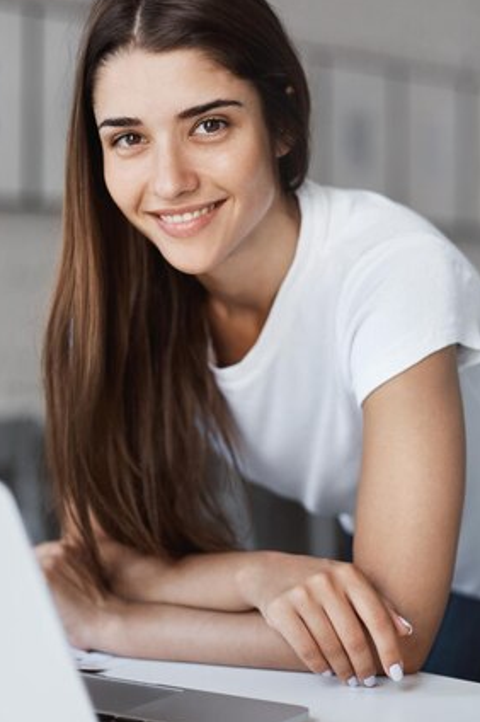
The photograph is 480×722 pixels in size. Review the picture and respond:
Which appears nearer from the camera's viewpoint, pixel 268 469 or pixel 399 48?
pixel 268 469

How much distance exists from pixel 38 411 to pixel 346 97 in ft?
6.12

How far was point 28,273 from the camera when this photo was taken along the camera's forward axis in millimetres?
4011

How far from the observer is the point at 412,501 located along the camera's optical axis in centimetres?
122

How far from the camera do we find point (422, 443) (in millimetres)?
1219

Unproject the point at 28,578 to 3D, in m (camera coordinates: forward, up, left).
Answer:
(0.80, -0.13, 0.13)

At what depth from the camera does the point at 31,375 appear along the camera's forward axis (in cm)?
405

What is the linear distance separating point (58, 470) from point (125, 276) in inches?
9.5

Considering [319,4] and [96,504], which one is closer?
[96,504]

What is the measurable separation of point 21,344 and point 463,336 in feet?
9.24

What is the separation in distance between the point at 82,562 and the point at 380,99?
392 centimetres

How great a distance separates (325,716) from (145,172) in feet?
2.01

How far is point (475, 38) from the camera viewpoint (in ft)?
18.0

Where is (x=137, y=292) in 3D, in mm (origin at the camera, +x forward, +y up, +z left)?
(1531, 81, 122)

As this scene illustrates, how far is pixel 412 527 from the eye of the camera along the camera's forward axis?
1.21m

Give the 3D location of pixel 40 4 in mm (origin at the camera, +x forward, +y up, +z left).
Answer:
(3989, 1101, 618)

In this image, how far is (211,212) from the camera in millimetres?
1396

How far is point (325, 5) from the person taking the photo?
489 centimetres

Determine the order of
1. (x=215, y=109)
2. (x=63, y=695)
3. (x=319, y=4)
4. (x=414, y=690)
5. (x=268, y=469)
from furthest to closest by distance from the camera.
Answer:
1. (x=319, y=4)
2. (x=268, y=469)
3. (x=215, y=109)
4. (x=414, y=690)
5. (x=63, y=695)

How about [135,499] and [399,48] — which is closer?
[135,499]

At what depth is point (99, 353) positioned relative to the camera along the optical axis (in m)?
1.44

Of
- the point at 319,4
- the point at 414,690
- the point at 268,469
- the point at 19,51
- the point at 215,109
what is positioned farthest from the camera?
the point at 319,4

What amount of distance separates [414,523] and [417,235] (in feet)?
1.03
